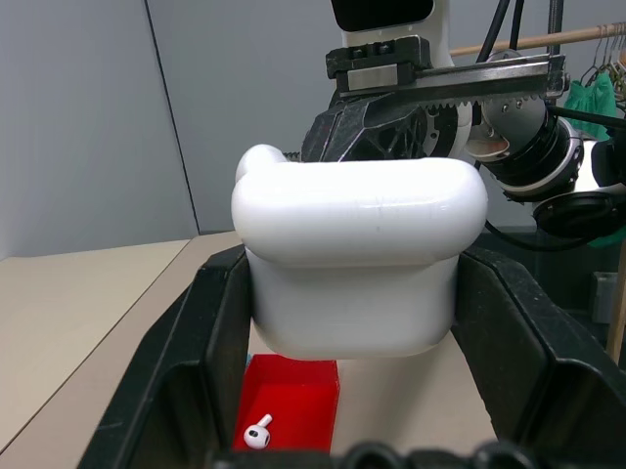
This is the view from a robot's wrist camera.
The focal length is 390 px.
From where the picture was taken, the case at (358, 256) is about 0.08 m away.
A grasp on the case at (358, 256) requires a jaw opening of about 0.05 m.
